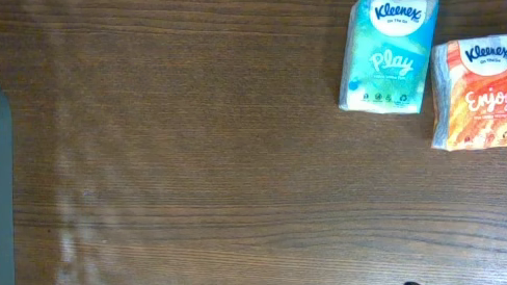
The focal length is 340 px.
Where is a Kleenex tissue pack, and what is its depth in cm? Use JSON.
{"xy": [392, 21], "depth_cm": 22.6}
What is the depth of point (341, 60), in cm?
26.0
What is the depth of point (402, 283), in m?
0.288
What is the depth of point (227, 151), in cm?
27.9
